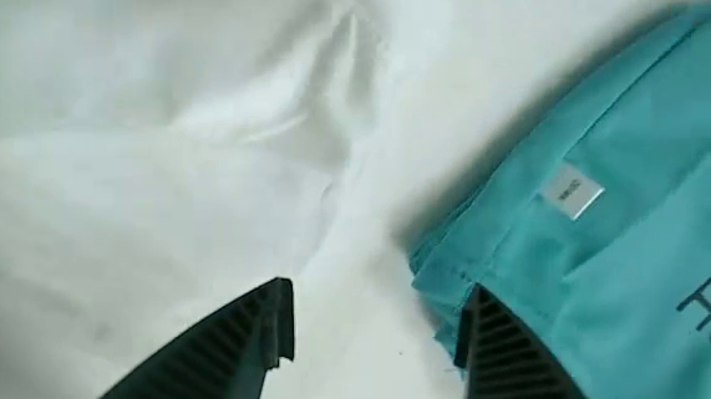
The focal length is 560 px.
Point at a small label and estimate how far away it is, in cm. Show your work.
Position in the image: (570, 192)
Opposite edges: (558, 209), (584, 175)
Apparent size = sqrt((584 - 558)**2 + (209 - 175)**2) = 43 px
Real size ~ 1.3 cm
Distance = focal length * real size / apparent size = 560 * 1.3 / 43 = 16.9 cm
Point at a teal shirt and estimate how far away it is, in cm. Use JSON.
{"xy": [587, 243], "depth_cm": 19.2}
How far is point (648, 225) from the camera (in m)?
0.19
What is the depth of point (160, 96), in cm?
19.3
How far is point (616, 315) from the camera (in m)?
0.20
